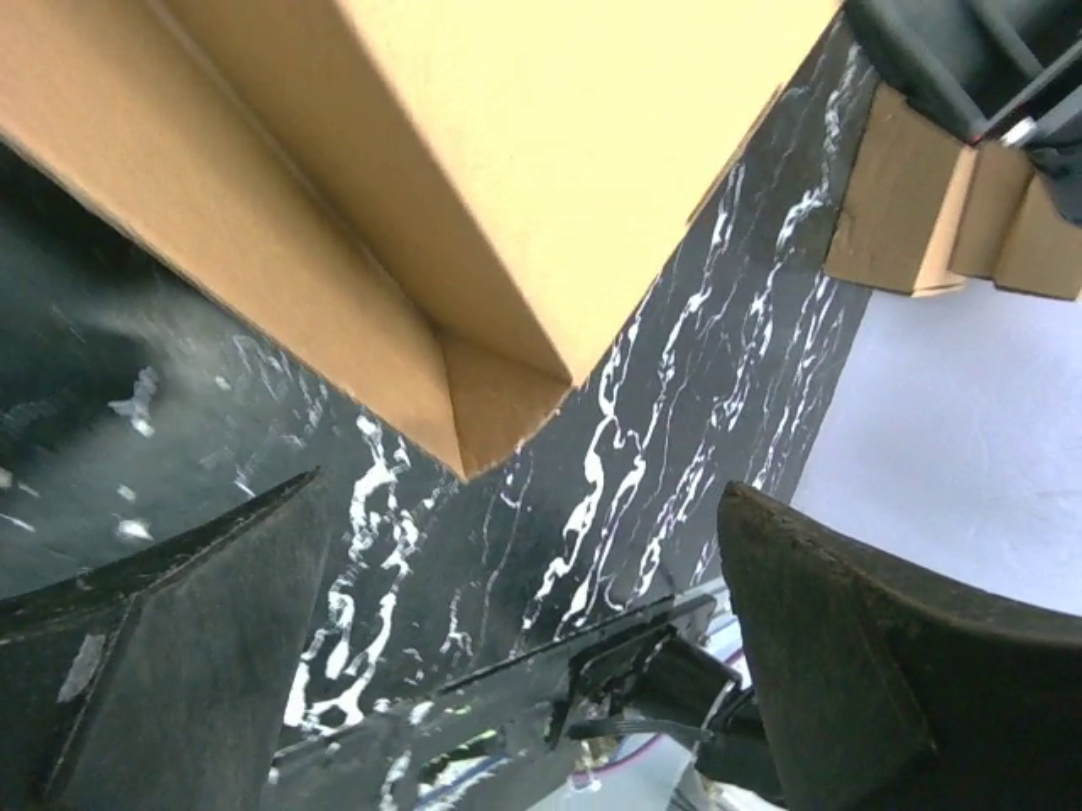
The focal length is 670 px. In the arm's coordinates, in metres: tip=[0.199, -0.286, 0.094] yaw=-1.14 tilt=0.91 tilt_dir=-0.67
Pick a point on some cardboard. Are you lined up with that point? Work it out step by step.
Cardboard: at (437, 193)
Going straight down, the gripper lands at: (430, 445)
Offset right in the image: about -0.004 m
Offset up in the image: about 0.063 m
Image right, in the arm's axes = (cos(yaw), sin(yaw)) = (cos(-1.14), sin(-1.14)) = (0.418, -0.909)
Image up, in the arm's axes = (-sin(yaw), cos(yaw)) = (0.909, 0.418)
Move = offset right * image right + offset up * image up = -0.004 * (0.418, -0.909) + 0.063 * (0.909, 0.418) = (0.056, 0.030) m
New position = tip + move = (0.199, -0.286) + (0.056, 0.030) = (0.255, -0.256) m
Distance to move = sqrt(0.056^2 + 0.030^2) = 0.064 m
Lined up (within 0.02 m)? 0.064 >= 0.02, so no
